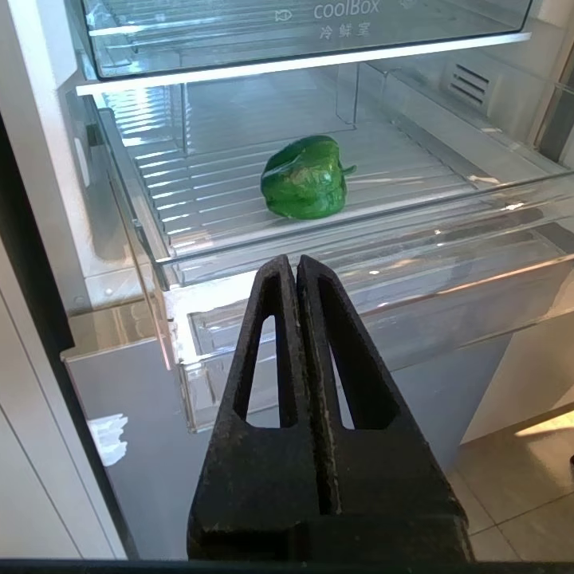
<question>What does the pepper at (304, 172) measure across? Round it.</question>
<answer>3 inches</answer>
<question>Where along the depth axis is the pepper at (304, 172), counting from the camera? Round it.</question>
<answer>20 inches</answer>
